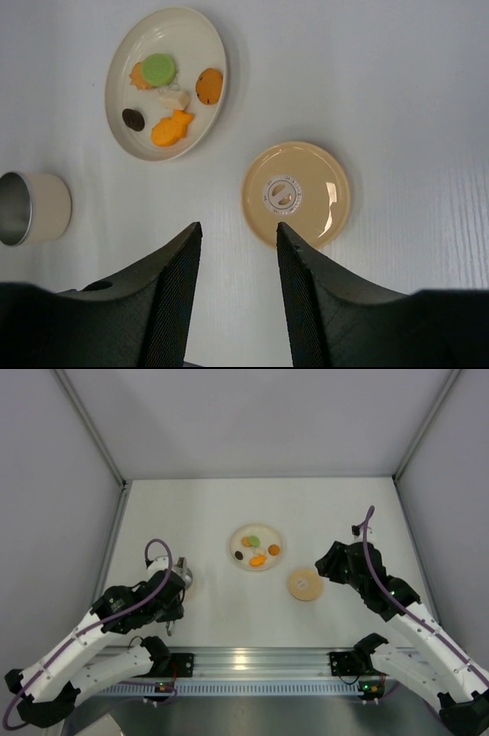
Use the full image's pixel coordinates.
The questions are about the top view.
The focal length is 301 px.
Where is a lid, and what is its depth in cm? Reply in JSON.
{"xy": [297, 194], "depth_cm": 30.9}
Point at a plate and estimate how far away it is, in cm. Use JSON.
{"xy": [184, 65], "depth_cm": 38.5}
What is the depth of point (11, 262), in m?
0.558
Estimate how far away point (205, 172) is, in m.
0.372
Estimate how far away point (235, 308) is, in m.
0.348
